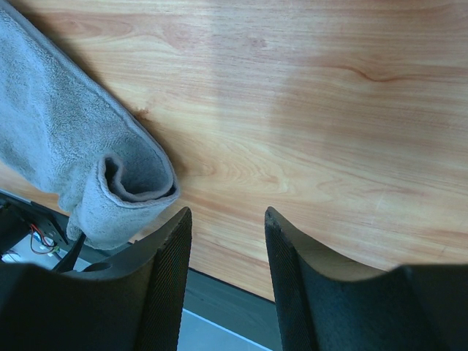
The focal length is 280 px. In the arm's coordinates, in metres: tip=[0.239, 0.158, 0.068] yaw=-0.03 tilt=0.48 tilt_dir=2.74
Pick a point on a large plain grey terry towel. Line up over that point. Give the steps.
Large plain grey terry towel: pixel (70, 138)
Going straight down, the gripper lands at: (266, 156)
Offset right in the picture: about -0.170 m
Offset up in the picture: about -0.021 m (measured in the arm's xy plane; from this camera angle, the point appears above the landing spot)
Picture right, in the arm's axes = (cos(yaw), sin(yaw)) = (cos(-0.03), sin(-0.03)) = (1.000, -0.030)
Picture up, in the arm's axes = (-sin(yaw), cos(yaw)) = (0.030, 1.000)
Move = offset right * picture right + offset up * picture up = -0.170 * (1.000, -0.030) + (-0.021) * (0.030, 1.000) = (-0.171, -0.016) m
Goal = tip + move = (0.239, 0.158) + (-0.171, -0.016) = (0.068, 0.142) m
Distance to move = sqrt((-0.171)^2 + (-0.016)^2) = 0.172 m
Lined up already (within 0.02 m)? 0.172 >= 0.02, so no
